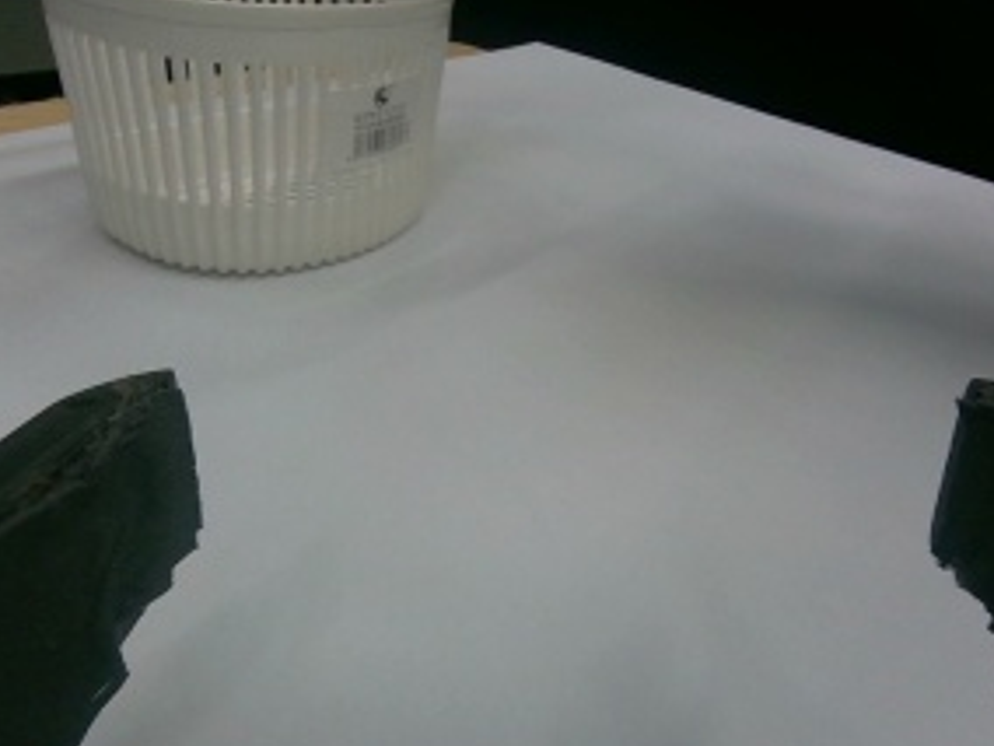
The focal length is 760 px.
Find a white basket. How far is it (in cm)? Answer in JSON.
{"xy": [250, 64], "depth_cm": 24.9}
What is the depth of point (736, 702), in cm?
17.7
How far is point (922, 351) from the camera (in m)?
0.324
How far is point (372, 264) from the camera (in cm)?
32.3
